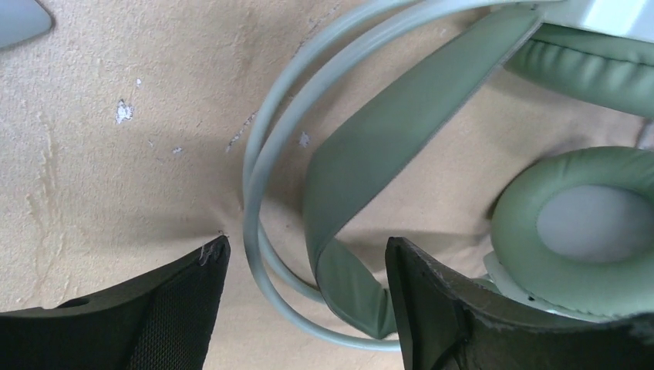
Lateral offset, tool tip to the earcup near 591,65? No need to be exact. Reply in plain English. The left/right displacement of the earcup near 591,65 relative to the tool tip is 99 mm right.
How much more must the gripper move forward for its fingers to be level with the earcup near 591,65? No need to be exact. Reply in plain English. The remaining forward travel before the fingers are even with the earcup near 591,65 is 28 mm.
Sideways, where's the padded strap near 364,154 compared to the fingertips? No need to be exact. Reply in plain English. The horizontal offset in the image from the tool tip to the padded strap near 364,154 is 19 mm right.
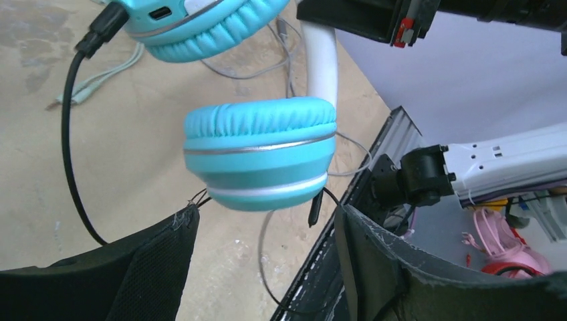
Lateral offset, tool tip to the headphones near 259,147? No need to be exact. Reply in plain English. The left/right displacement of the headphones near 259,147 relative to the tool tip is 4 mm left.
How much more must the gripper move forward for its fingers to be level with the headphones near 259,147? No need to be exact. Reply in plain English. The remaining forward travel before the fingers are even with the headphones near 259,147 is 6 mm.
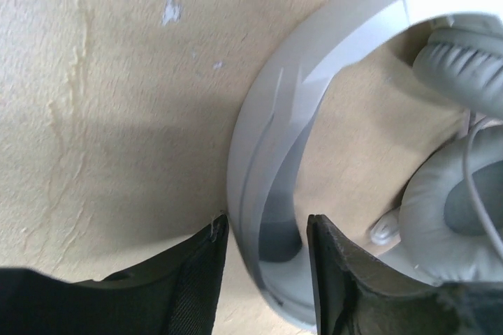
Lateral offset, tool tip to the white headset? No need to be exact. Reply in plain English. The left/right displacement of the white headset relative to the tool tip is 25 mm right.
How much more must the gripper move forward for its fingers to be level with the white headset? No need to be exact. Reply in plain English. The remaining forward travel before the fingers are even with the white headset is 9 mm.
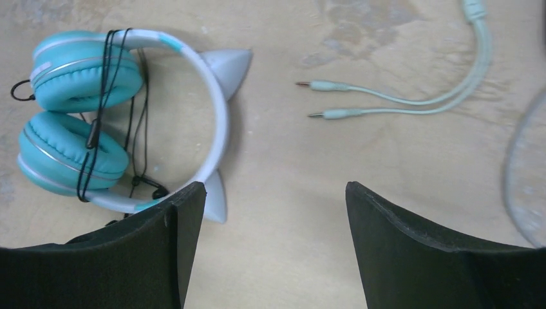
Lateral offset, tool tip to the white cone-shaped ear near 228,61? No need to be exact. Reply in plain English. The left/right displacement of the white cone-shaped ear near 228,61 relative to the tool tip is 45 mm left.
How much more must the gripper move forward for its fingers to be level with the white cone-shaped ear near 228,61? No need to be exact. Reply in plain English. The remaining forward travel before the fingers are even with the white cone-shaped ear near 228,61 is 153 mm.
